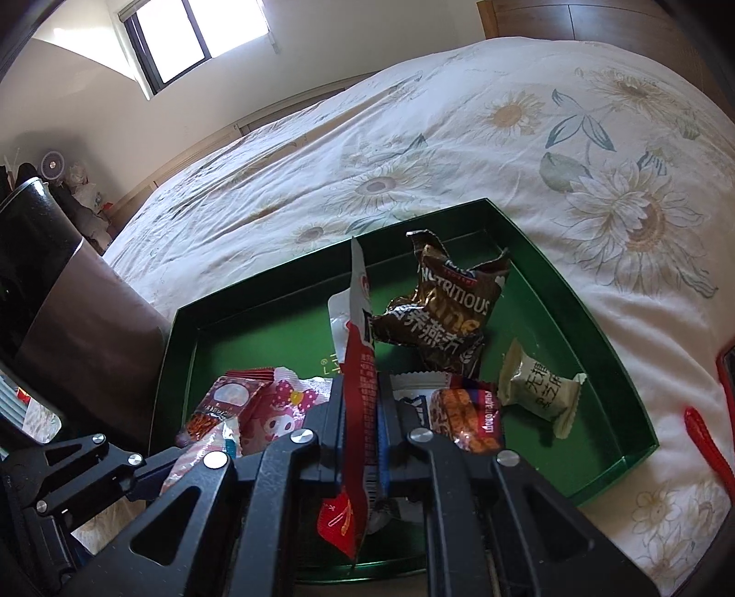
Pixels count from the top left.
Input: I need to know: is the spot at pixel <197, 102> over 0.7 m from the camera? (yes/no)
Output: yes
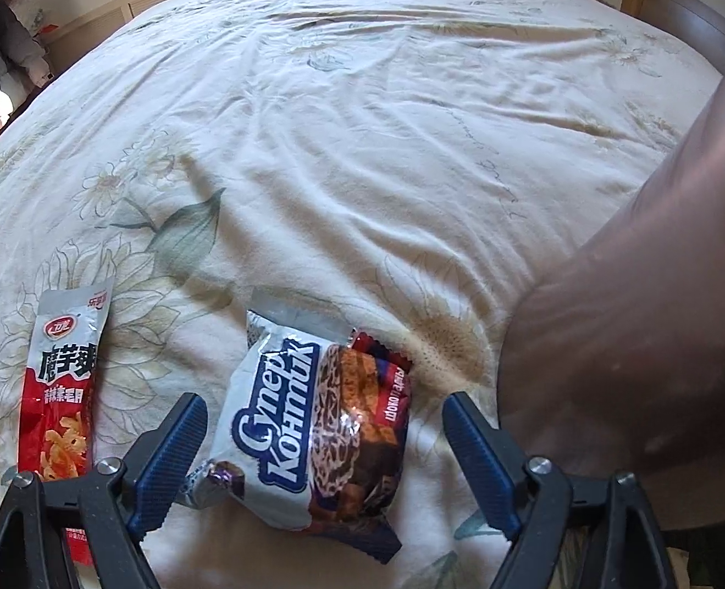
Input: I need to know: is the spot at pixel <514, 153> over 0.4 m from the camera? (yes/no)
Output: no
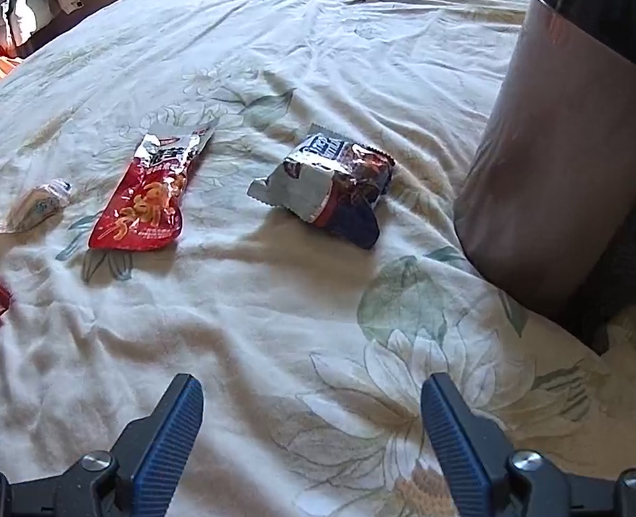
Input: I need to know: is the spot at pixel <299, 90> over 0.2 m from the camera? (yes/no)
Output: yes
